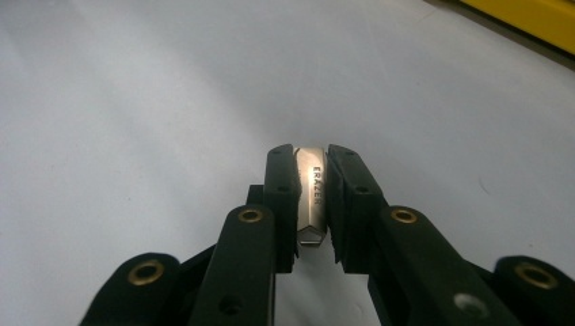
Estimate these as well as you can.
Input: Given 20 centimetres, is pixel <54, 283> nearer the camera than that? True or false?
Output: true
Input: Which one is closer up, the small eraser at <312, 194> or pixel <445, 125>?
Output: the small eraser at <312, 194>
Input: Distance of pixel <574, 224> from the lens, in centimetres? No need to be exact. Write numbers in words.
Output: eleven centimetres
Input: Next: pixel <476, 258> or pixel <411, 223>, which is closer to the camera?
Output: pixel <411, 223>
